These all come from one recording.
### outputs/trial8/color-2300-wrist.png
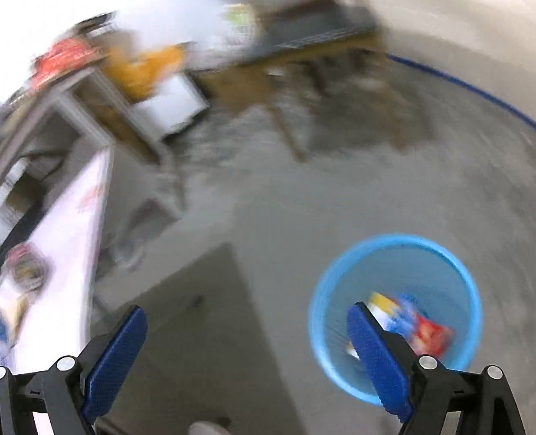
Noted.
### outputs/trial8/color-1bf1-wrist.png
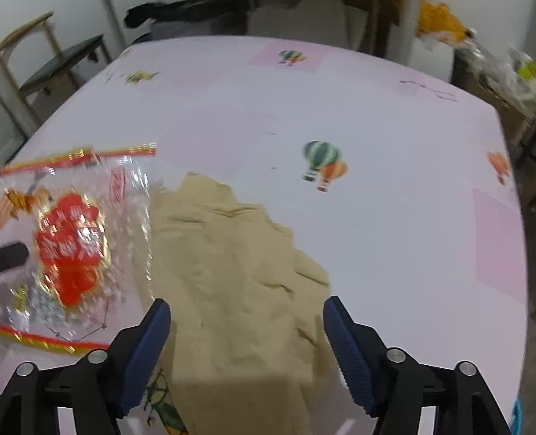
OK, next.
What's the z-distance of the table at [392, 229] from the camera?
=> About 16.1 cm.
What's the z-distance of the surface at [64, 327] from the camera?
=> About 12.0 cm.
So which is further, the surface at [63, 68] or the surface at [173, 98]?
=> The surface at [63, 68].
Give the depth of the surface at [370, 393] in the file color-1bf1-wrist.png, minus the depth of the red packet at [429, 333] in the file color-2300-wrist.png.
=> -31.2 cm.
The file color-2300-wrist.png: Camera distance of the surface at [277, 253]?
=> About 73.6 cm.
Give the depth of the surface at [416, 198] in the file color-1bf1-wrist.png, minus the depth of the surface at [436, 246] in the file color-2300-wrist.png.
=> -17.1 cm.
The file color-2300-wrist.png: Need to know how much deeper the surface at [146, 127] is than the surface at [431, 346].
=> About 105.4 cm.
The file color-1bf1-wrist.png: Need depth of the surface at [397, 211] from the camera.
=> About 16.9 cm.
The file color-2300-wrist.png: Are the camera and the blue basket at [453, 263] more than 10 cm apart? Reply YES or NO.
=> YES.
